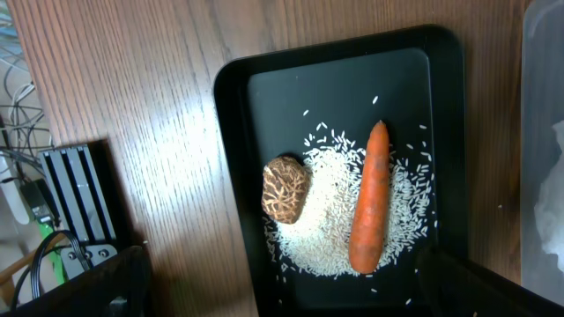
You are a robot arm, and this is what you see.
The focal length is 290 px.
In the image, does the carrot near (367, 232) appear up or down from the black tray near (400, 66)?
down
Is the carrot near (367, 232) too wide for a parallel gripper with a 1.3 cm stroke?
Yes
Give the horizontal direction the carrot near (367, 232) has to move in to be centred in the image.
left
